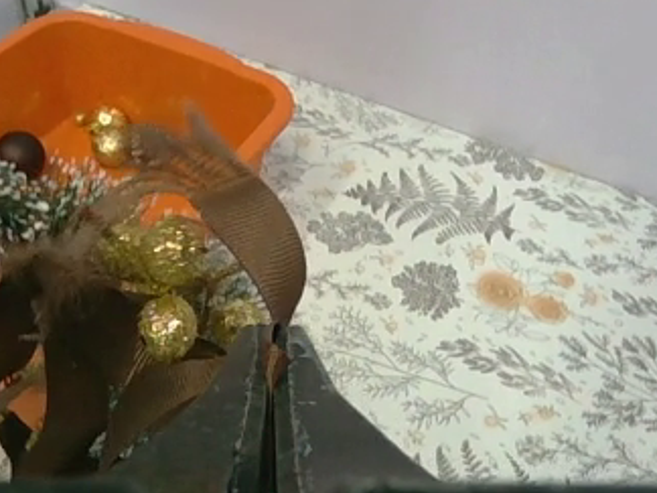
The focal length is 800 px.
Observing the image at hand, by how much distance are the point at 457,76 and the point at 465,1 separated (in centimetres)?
8.0

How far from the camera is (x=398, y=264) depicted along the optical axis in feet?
2.26

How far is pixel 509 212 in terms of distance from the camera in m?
0.74

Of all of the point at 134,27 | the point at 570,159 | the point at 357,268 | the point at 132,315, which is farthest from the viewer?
the point at 570,159

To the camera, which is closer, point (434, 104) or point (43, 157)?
point (43, 157)

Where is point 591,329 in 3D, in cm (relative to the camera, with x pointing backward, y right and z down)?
(-65.0, 21.0, 6.7)

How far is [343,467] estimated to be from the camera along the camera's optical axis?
0.08 m

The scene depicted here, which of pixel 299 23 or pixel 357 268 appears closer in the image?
pixel 357 268

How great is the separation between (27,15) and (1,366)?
893 mm

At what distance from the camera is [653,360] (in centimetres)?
63.3

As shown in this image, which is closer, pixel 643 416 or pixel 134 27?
pixel 643 416

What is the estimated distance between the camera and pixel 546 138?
0.78 meters

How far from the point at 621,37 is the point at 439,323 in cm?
28.5

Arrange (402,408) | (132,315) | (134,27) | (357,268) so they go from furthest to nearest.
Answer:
1. (134,27)
2. (357,268)
3. (402,408)
4. (132,315)

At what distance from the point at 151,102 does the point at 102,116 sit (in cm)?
5.0

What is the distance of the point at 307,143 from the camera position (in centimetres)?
79.4

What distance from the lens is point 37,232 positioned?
0.600 ft

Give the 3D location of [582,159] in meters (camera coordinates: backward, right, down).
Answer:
(-0.771, 0.241, -0.083)

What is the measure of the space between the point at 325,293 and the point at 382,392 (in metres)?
0.10

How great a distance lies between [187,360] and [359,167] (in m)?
0.62

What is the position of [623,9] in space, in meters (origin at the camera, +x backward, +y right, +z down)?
(-0.660, 0.239, -0.193)

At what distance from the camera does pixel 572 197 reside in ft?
2.49

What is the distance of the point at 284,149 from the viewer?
0.78m
